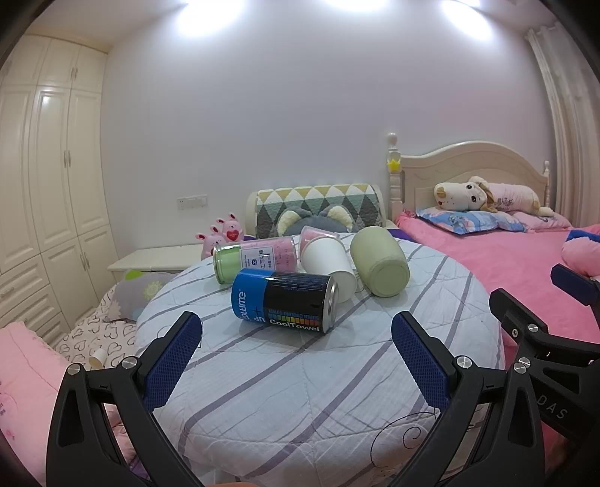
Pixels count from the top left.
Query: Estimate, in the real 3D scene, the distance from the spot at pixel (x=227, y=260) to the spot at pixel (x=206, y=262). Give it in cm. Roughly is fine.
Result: 15
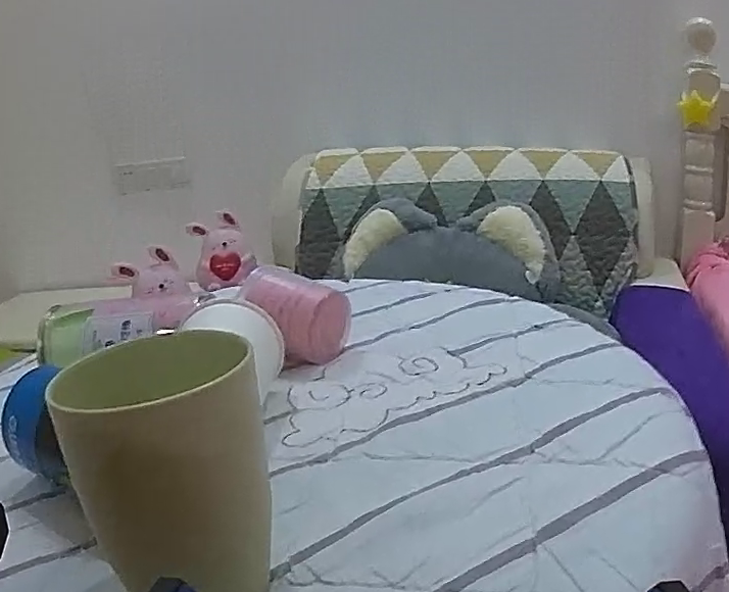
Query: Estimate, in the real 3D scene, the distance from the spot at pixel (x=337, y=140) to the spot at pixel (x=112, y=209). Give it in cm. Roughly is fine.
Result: 69
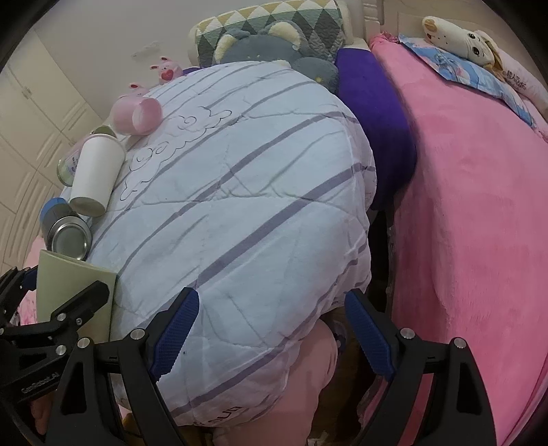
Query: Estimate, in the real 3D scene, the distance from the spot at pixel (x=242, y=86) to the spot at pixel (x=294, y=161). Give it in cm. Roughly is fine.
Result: 17
